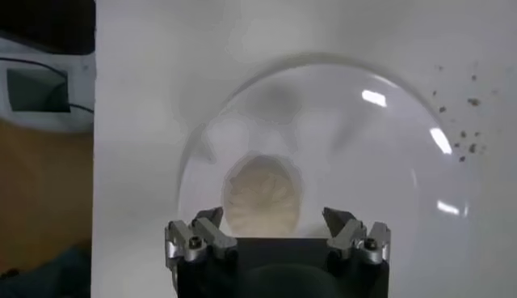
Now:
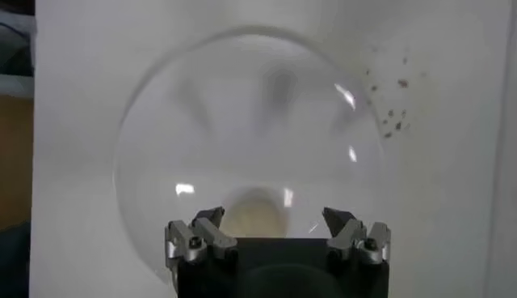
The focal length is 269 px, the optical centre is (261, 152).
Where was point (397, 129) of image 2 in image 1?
[472, 151]
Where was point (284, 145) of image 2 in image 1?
[351, 176]
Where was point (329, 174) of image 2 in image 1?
[401, 205]
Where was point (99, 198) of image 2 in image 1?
[158, 244]
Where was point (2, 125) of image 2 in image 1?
[38, 160]
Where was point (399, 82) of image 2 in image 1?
[469, 101]
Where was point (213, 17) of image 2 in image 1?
[269, 47]
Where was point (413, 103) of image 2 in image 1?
[486, 122]
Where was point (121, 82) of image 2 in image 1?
[178, 120]
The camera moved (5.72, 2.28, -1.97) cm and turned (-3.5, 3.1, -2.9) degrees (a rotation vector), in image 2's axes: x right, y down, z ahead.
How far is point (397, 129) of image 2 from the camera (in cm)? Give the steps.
Match in image 1: (472, 151)
Lens distortion: small
Corrected for the turn = (472, 151) rotated by (3.5, -3.1, 2.9) degrees = (450, 145)
Disparity in x = 450 - 397 = 53 px
Pixels from centre = 450 - 261 = 189 px
Depth = (focal length * move right - pixels from centre * move ahead) / disparity = (269 * 5.72 - 189 * (-1.97)) / 53 = (1538.68 - (-372.33)) / 53 = 1911.01 / 53 = 36.1 cm
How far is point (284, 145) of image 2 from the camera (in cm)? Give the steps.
Match in image 1: (351, 176)
Lens distortion: small
Corrected for the turn = (351, 176) rotated by (3.5, -3.1, 2.9) degrees = (334, 163)
Disparity in x = 334 - 284 = 50 px
Pixels from centre = 334 - 261 = 73 px
Depth = (focal length * move right - pixels from centre * move ahead) / disparity = (269 * 5.72 - 73 * (-1.97)) / 50 = (1538.68 - (-143.81)) / 50 = 1682.49 / 50 = 33.6 cm
